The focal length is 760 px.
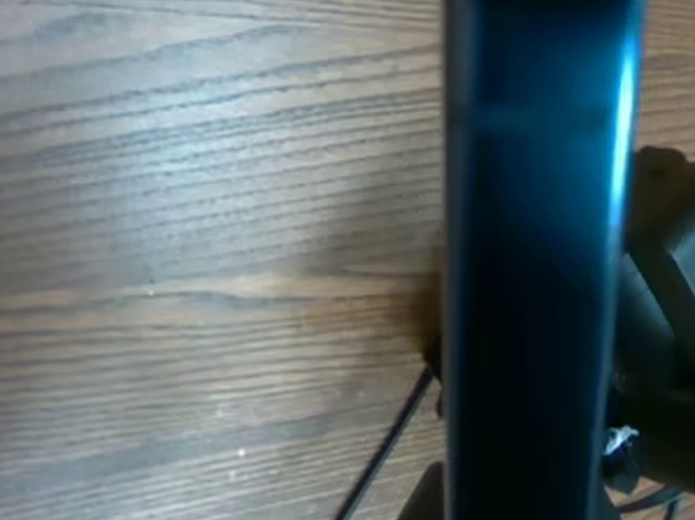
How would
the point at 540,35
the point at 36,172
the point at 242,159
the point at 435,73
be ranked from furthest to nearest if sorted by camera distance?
the point at 435,73
the point at 242,159
the point at 36,172
the point at 540,35

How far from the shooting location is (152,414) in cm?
36.1

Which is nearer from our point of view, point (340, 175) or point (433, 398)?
point (340, 175)

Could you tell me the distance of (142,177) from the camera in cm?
35.4

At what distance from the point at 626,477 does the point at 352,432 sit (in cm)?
15.6

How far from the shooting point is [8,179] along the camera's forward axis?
0.34 meters

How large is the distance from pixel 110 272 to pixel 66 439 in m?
0.07

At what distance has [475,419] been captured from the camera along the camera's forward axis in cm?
5.2

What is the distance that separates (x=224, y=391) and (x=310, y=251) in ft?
0.25

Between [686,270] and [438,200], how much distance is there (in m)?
0.23

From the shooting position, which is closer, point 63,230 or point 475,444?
point 475,444

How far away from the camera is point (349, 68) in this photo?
1.266 feet

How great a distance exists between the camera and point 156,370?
36.1 cm

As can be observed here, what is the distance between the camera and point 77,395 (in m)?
0.35

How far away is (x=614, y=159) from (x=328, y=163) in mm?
345

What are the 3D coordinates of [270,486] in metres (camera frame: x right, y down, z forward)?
(-0.035, 0.110, 0.384)

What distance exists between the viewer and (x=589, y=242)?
45 millimetres

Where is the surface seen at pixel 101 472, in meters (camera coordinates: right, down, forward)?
(-0.105, 0.093, 0.355)

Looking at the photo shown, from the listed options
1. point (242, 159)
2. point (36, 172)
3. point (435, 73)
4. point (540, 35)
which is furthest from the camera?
point (435, 73)

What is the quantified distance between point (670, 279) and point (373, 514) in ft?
0.85

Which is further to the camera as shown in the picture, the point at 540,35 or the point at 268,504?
the point at 268,504

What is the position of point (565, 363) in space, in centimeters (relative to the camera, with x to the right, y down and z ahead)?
(1.5, 0.7, 4.9)

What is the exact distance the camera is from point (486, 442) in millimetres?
53
